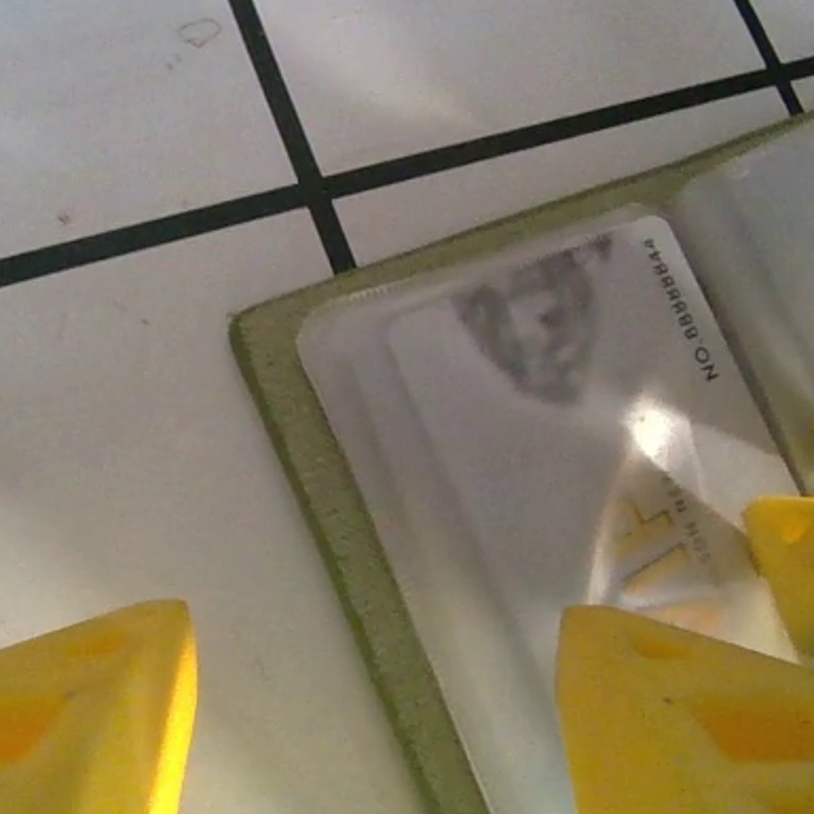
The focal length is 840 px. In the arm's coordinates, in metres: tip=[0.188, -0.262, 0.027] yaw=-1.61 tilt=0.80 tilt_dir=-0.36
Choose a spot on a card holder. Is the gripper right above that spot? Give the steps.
Card holder: pixel (297, 426)
Where the gripper would land: (326, 635)
Offset right in the image ≈ -0.005 m
Offset up in the image ≈ 0.028 m
Image right, in the arm's axes = (cos(yaw), sin(yaw)) = (cos(-1.61), sin(-1.61)) = (-0.039, -0.999)
Image up, in the arm's axes = (-sin(yaw), cos(yaw)) = (0.999, -0.039)
Move = offset right × image right + offset up × image up = -0.005 × (-0.039, -0.999) + 0.028 × (0.999, -0.039) = (0.028, 0.004) m
Goal = tip + move = (0.188, -0.262) + (0.028, 0.004) = (0.216, -0.258) m
Distance to move = √(0.028² + 0.004²) = 0.028 m
Lined up (within 0.02 m)? 0.028 ≥ 0.02, so no
